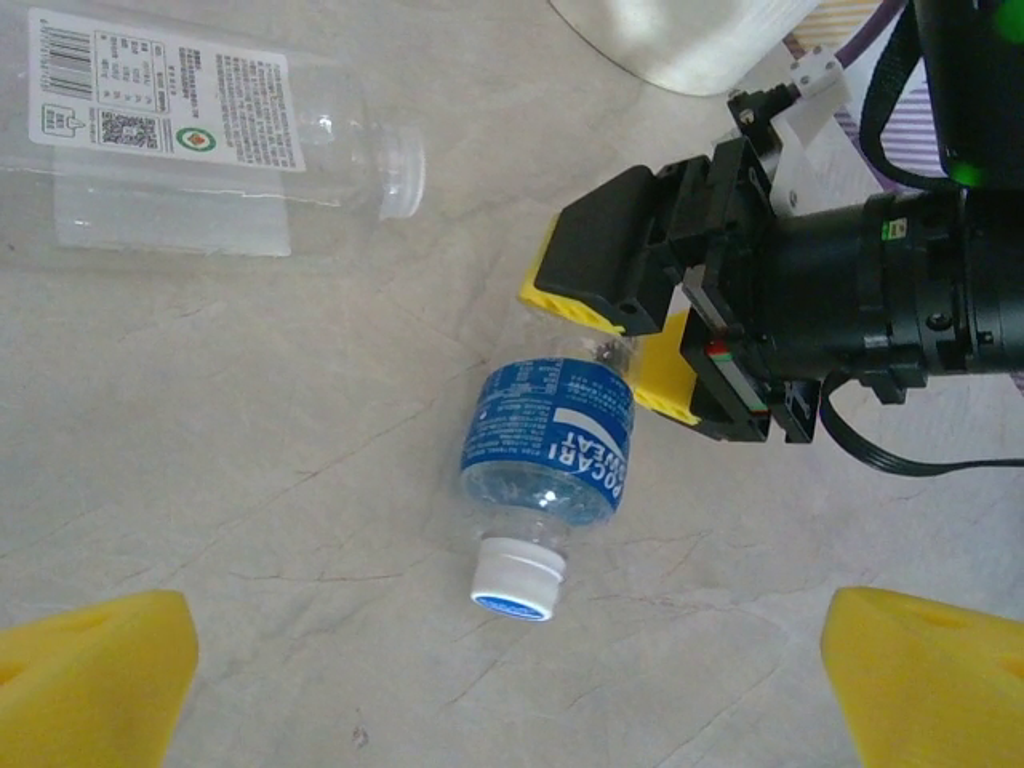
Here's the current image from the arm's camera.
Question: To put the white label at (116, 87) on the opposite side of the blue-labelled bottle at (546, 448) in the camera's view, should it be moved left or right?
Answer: right

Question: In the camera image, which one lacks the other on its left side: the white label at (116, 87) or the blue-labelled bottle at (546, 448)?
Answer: the white label

